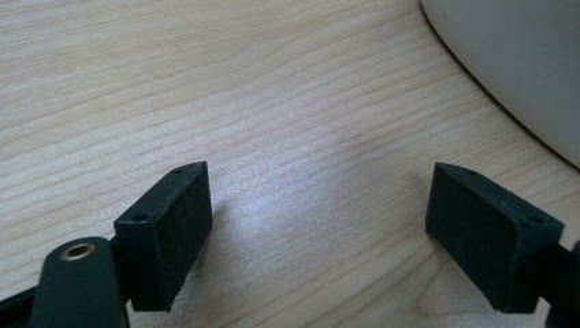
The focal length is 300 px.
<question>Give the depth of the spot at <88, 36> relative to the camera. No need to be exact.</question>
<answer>about 15 centimeters</answer>
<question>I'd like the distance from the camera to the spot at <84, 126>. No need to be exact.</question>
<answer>about 12 centimeters</answer>
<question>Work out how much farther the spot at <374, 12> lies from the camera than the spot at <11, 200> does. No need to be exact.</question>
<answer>about 5 centimeters</answer>
